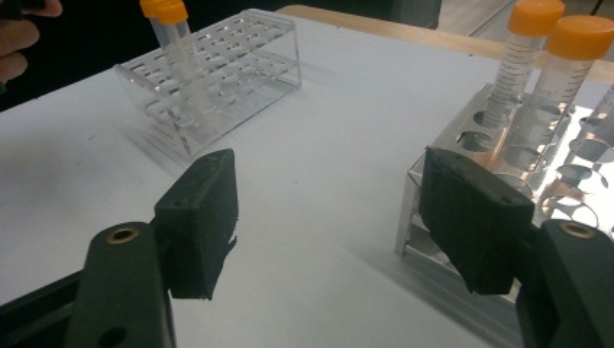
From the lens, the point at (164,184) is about 11 inches away.
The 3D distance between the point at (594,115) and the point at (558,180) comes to 2 inches.
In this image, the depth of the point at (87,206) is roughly 10 inches.
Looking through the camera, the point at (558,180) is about 5 inches away.
